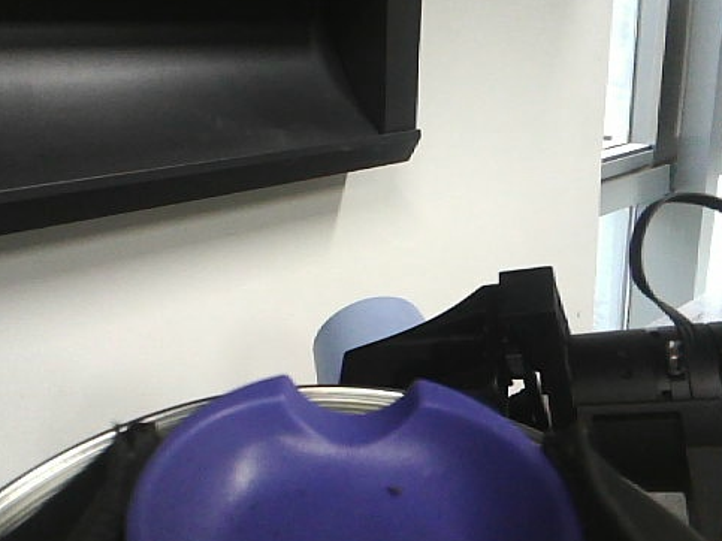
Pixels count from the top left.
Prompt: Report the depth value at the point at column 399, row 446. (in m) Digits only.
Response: 0.092

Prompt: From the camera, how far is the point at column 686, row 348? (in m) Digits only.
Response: 0.272

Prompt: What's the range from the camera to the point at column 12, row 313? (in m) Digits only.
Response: 0.424

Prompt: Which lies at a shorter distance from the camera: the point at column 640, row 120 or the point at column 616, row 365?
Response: point at column 616, row 365

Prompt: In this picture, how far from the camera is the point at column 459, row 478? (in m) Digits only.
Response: 0.089

